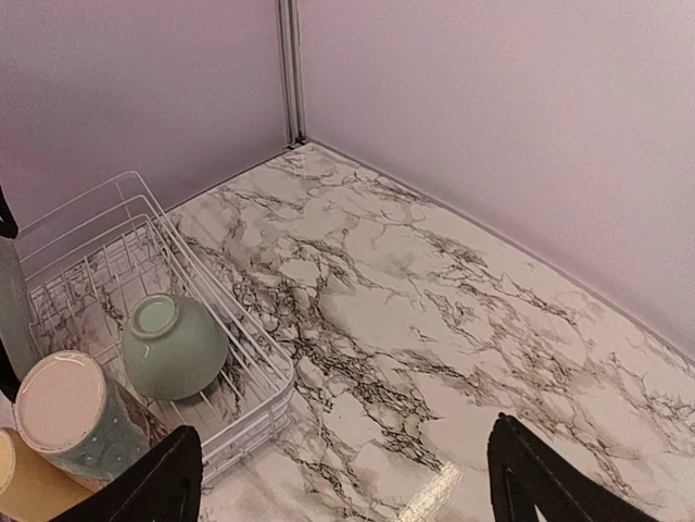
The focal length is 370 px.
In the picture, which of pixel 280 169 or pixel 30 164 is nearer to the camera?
pixel 30 164

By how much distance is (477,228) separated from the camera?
1.730ft

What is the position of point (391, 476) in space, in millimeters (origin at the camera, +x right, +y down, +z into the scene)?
(47, 193, 291)

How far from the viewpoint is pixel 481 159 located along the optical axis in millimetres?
496

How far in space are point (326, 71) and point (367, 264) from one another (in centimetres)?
38.8

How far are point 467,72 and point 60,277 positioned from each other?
0.67 meters

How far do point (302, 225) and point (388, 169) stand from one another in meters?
0.21

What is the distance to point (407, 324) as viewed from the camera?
1.351ft

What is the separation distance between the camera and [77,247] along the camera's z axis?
553mm

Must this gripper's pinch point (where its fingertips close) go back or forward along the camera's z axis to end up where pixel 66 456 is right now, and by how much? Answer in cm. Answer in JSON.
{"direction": "forward", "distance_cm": 6.4}

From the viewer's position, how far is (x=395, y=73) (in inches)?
20.72

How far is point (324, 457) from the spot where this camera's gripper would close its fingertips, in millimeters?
249

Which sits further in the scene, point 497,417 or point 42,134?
point 42,134

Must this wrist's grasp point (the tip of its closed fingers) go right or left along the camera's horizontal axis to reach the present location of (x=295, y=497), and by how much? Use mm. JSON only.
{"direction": "left", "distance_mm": 38}

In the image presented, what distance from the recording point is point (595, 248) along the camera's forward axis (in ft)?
1.37

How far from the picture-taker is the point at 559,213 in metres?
0.44

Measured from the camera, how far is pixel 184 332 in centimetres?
31.8

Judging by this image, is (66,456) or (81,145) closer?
(66,456)

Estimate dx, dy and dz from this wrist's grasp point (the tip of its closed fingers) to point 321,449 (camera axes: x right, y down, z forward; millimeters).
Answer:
(-16, 123, 219)

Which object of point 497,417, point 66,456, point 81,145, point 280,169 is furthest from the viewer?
point 280,169

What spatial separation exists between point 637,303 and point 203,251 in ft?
2.01

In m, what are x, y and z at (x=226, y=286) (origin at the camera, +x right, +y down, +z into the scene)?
(-0.141, 0.036, 0.459)

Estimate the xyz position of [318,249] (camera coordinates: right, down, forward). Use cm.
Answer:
(-2.6, -1.2, 50.3)

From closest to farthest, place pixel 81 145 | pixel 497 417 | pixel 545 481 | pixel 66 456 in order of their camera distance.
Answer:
pixel 545 481
pixel 66 456
pixel 497 417
pixel 81 145

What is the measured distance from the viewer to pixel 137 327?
0.31m

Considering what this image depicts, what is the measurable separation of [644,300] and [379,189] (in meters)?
0.44

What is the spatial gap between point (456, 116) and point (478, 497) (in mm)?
470
